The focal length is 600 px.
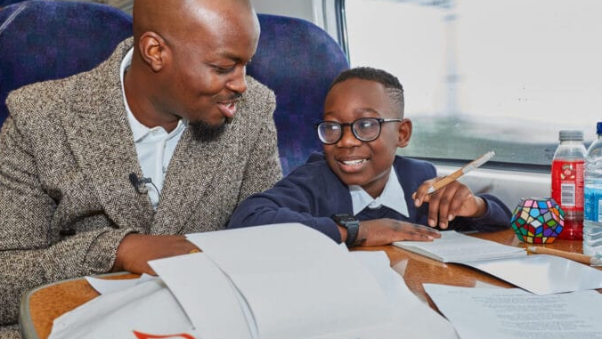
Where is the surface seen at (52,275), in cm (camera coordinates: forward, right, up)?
(112, -46, -20)

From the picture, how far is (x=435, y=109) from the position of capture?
2.27m

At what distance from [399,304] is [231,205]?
2.77 ft

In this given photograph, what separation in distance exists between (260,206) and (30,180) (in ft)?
1.60

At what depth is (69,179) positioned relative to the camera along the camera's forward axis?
1.28 meters

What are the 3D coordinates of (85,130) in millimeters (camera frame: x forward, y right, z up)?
(1317, -470, 86)

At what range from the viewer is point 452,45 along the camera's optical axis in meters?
2.14

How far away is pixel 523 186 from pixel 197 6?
1066 mm

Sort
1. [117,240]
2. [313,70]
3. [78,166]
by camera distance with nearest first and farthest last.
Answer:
[117,240] < [78,166] < [313,70]

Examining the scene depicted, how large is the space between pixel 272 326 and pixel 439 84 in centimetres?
174

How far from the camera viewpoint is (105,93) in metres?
1.36

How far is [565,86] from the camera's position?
69.7 inches

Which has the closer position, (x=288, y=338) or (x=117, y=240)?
(x=288, y=338)

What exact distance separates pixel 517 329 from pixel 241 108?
3.46ft

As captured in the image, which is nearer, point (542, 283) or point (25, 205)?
point (542, 283)

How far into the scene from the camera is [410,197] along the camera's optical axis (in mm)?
1641

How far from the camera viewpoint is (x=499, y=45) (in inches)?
77.3

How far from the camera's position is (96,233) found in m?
1.13

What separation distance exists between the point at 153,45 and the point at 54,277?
55 cm

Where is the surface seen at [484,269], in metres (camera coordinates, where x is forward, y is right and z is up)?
(1.00, 0.31, -0.17)

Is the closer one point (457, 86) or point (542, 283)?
point (542, 283)

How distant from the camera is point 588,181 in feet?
3.96

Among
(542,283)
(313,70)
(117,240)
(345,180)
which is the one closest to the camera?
(542,283)
